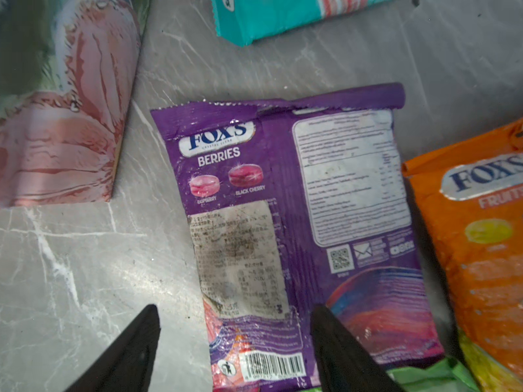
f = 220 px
Q: Hey, is the hand aimed at the purple plastic packet at (288,170) to within about 40 millimeters?
A: no
Q: How far do the fingertips need to slide left or right to match up with the green packet at (249,21)?
A: Estimate: 10 millimeters to the right.
Q: Is the orange packet at (482,183) on the gripper's right or left side?
A: Confirmed: right.
Q: how far do I still have to push forward to be even with the purple plastic packet at (288,170)
A: 45 millimeters more.
Q: Along the line the hand is pointing, how far ahead of the fingertips does the green packet at (249,21) lie?
A: Close to 86 millimeters.
Q: How much reach is still needed along the approach axis to get level with the orange packet at (482,183)?
A: Roughly 36 millimeters ahead of the tips.
